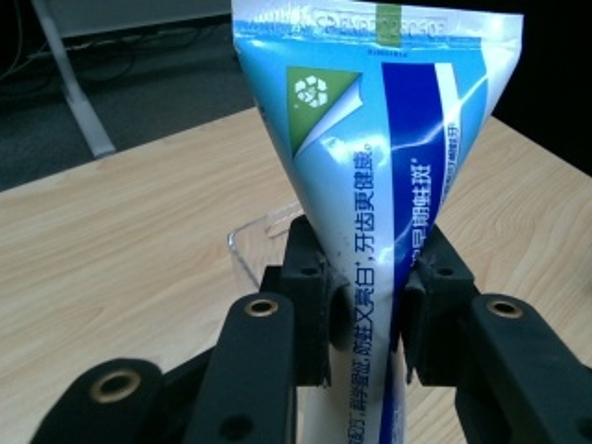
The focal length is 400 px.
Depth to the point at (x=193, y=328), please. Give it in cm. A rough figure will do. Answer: ~32cm
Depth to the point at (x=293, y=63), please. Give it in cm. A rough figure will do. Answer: ~8cm
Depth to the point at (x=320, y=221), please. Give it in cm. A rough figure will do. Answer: ~8cm
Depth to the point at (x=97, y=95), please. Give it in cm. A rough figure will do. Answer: ~159cm
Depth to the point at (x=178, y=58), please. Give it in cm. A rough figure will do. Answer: ~182cm
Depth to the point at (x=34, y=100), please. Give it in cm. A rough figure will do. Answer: ~154cm
